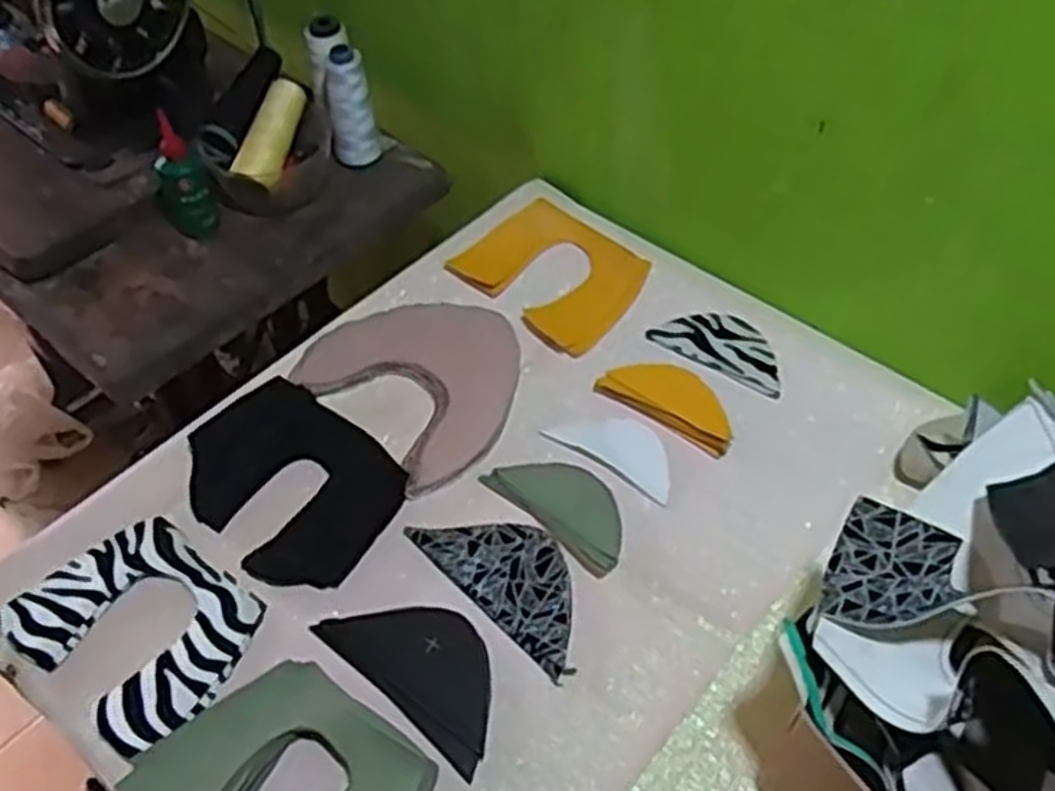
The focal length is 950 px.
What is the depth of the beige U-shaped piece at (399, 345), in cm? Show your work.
Opposite edges: (342, 323), (481, 460)
True size ≈ 15.6 cm
Apparent size = √((481 − 342)² + (460 − 323)²) = 195 px
Distance from the camera = focal length × true size / apparent size = 950 × 15.6 / 195 = 76.0 cm
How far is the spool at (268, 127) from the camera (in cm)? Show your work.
Opposite edges: (293, 80), (252, 182)
True size ≈ 10.4 cm
Apparent size = √((293 − 252)² + (182 − 80)²) = 110 px
Distance from the camera = focal length × true size / apparent size = 950 × 10.4 / 110 = 89.8 cm
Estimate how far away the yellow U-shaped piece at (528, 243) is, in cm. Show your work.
Opposite edges: (493, 225), (618, 321)
True size ≈ 13.7 cm
Apparent size = √((618 − 493)² + (321 − 225)²) = 158 px
Distance from the camera = focal length × true size / apparent size = 950 × 13.7 / 158 = 82.4 cm
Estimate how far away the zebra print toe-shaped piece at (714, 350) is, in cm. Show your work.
Opposite edges: (646, 329), (782, 389)
True size ≈ 12.0 cm
Apparent size = √((782 − 646)² + (389 − 329)²) = 149 px
Distance from the camera = focal length × true size / apparent size = 950 × 12.0 / 149 = 76.5 cm
